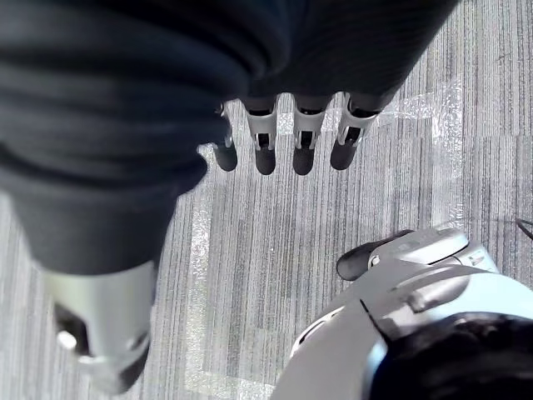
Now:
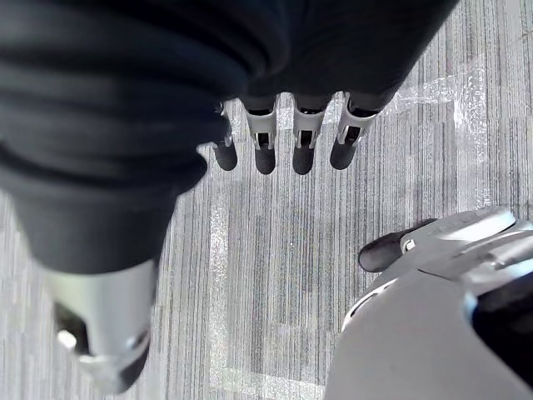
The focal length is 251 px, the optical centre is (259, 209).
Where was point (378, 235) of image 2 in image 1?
[356, 244]
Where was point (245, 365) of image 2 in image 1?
[221, 369]
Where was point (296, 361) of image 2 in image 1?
[272, 366]
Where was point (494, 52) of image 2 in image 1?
[472, 73]
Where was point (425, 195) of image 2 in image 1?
[401, 207]
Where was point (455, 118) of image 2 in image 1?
[432, 134]
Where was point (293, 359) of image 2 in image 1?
[269, 364]
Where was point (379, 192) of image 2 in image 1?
[358, 203]
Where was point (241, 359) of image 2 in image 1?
[217, 363]
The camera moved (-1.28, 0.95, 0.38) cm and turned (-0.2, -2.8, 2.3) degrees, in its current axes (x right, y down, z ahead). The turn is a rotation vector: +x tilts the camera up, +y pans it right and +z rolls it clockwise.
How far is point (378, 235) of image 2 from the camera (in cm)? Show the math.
Same point in image 1: (356, 244)
Lens distortion: small
Without the rotation = (356, 244) rotated by (0.2, 2.8, -2.3) degrees = (372, 240)
Shift in x = 372 - 378 = -6 px, too small to triangulate
Depth ≈ 54.6 cm
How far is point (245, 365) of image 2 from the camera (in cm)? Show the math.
Same point in image 1: (221, 369)
Lens distortion: small
Without the rotation = (221, 369) rotated by (0.2, 2.8, -2.3) degrees = (240, 368)
Shift in x = 240 - 245 = -5 px, too small to triangulate
Depth ≈ 62.2 cm
